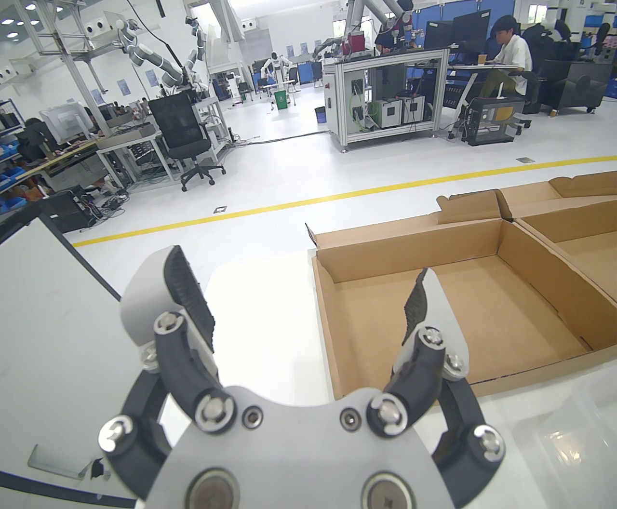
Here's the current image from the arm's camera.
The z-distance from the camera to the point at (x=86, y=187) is 2.8 meters.
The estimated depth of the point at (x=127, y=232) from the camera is 2.3 meters.
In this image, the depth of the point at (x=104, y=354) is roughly 0.5 meters.
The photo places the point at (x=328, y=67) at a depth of 2.5 meters.
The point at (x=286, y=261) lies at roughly 0.5 meters from the camera.
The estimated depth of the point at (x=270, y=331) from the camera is 0.4 meters.
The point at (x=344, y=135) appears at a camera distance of 2.8 meters.
